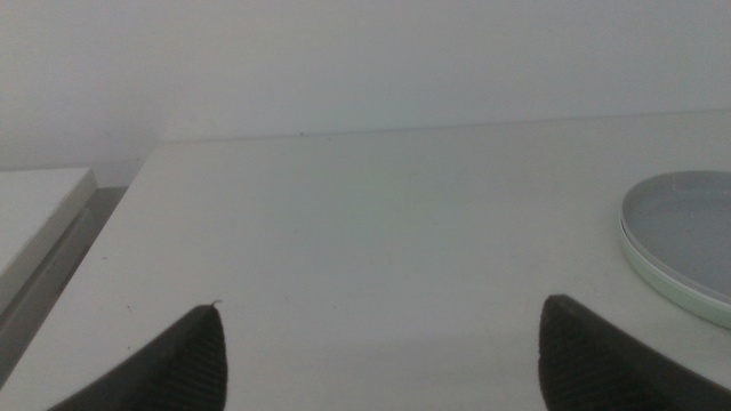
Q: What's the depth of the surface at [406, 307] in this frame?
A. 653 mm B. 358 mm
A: B.
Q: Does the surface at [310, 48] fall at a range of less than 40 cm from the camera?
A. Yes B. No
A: B.
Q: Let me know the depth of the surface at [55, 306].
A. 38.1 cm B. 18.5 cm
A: A.
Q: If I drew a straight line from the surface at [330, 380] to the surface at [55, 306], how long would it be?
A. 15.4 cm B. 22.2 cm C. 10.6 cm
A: B.
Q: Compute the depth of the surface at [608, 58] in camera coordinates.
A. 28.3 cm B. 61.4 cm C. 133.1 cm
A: B.
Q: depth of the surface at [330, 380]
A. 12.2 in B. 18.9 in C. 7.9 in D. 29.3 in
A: A.
